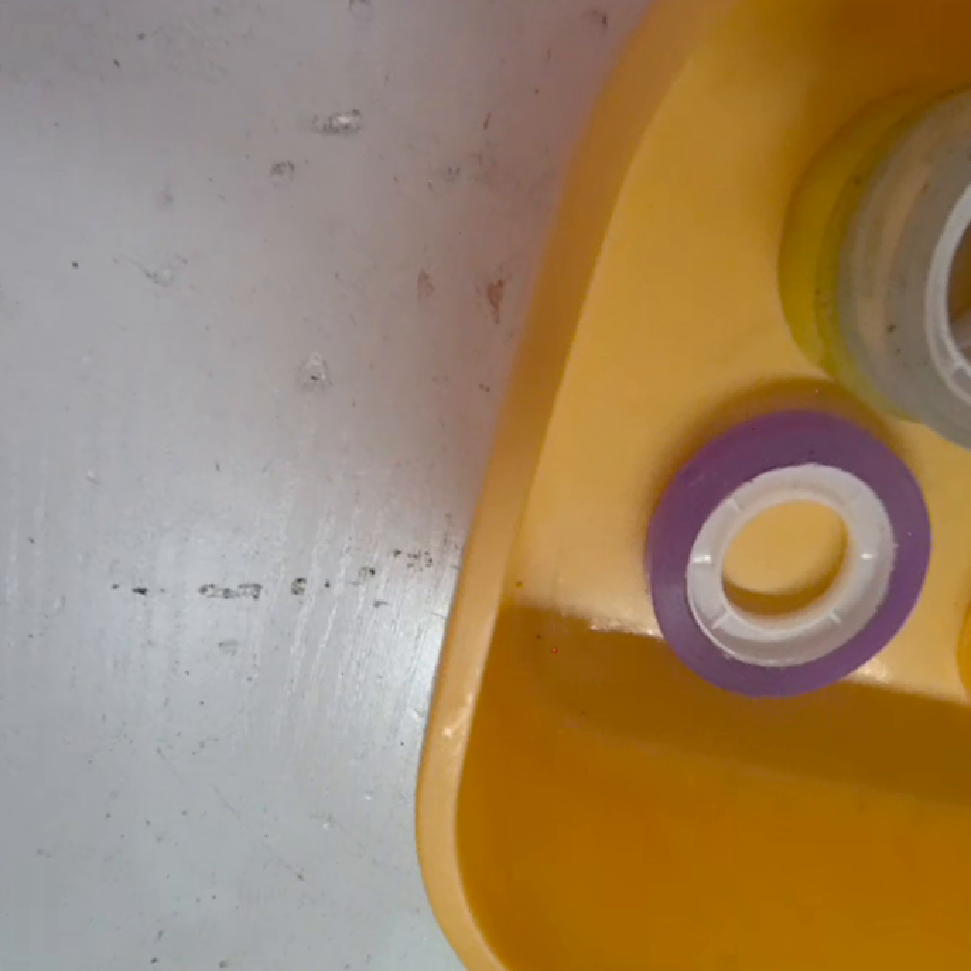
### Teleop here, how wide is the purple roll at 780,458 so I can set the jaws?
5.3 centimeters.

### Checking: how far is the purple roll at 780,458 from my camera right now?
17.1 centimeters.

